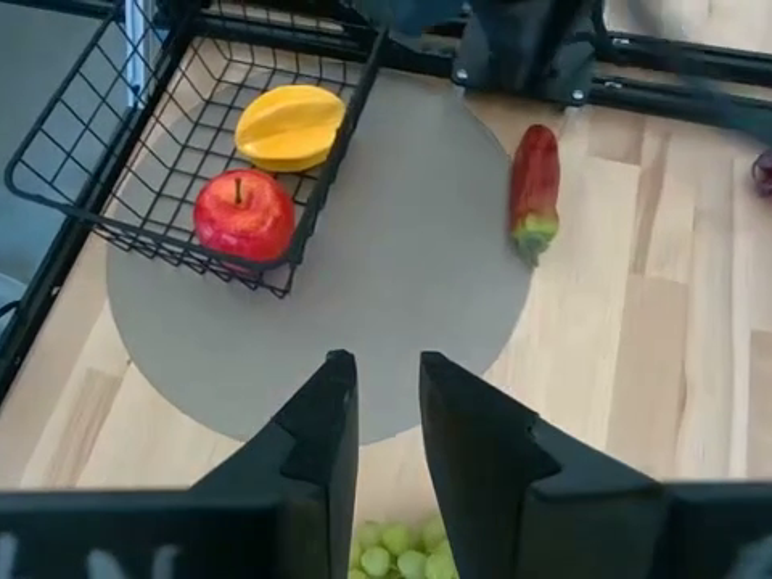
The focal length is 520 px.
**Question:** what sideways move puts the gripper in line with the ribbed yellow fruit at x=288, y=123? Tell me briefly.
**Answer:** 0.060 m left, roughly.

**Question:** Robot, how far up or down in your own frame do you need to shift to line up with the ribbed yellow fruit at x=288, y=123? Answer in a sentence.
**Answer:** I'd say 0.033 m up.

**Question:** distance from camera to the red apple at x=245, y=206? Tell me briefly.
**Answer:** 0.397 m, roughly.

